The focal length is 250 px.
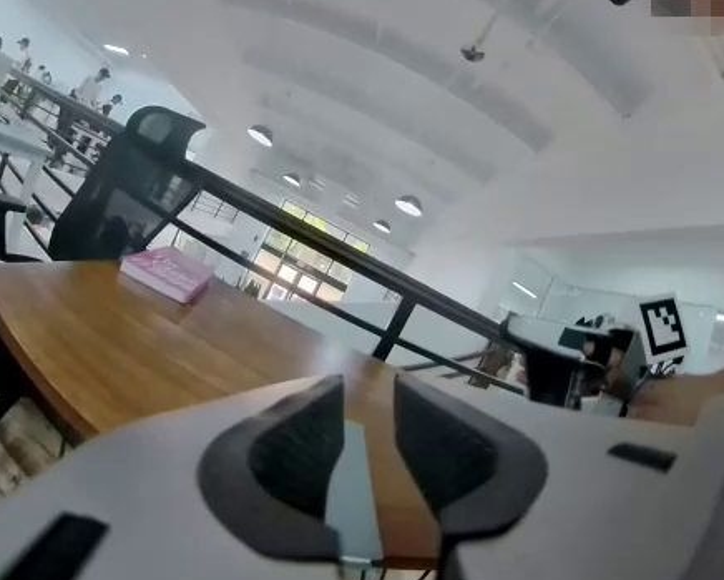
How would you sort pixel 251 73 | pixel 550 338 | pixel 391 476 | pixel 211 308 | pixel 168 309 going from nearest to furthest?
1. pixel 550 338
2. pixel 391 476
3. pixel 168 309
4. pixel 211 308
5. pixel 251 73

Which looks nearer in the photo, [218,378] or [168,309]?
[218,378]

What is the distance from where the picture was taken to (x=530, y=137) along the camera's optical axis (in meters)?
2.689

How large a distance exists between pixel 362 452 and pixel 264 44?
5129mm

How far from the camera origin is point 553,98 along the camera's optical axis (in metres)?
1.945

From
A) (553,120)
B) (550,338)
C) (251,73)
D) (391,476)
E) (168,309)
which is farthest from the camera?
(251,73)

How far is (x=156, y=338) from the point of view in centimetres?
31.9

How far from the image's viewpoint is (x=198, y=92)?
3252 millimetres

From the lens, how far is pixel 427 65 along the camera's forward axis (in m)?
2.413

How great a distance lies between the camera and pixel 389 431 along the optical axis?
434 mm

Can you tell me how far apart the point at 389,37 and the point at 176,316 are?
3701mm

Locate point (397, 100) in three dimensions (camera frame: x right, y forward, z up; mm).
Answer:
(554, 3193, 2897)

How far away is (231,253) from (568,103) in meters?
3.570

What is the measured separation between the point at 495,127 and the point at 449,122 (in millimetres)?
714

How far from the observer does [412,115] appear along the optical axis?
3.372 metres

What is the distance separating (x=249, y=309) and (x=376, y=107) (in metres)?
4.233

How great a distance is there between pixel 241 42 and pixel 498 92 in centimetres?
427.4

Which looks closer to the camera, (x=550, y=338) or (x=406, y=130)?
(x=550, y=338)

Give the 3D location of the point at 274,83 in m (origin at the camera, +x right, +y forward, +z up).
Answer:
(-1.724, 3.756, 3.936)

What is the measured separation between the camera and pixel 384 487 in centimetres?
29.0

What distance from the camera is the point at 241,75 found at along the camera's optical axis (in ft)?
12.010

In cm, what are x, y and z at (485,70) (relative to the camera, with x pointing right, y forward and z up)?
(146.9, 209.7, 252.2)

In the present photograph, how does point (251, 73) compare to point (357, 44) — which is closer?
point (357, 44)
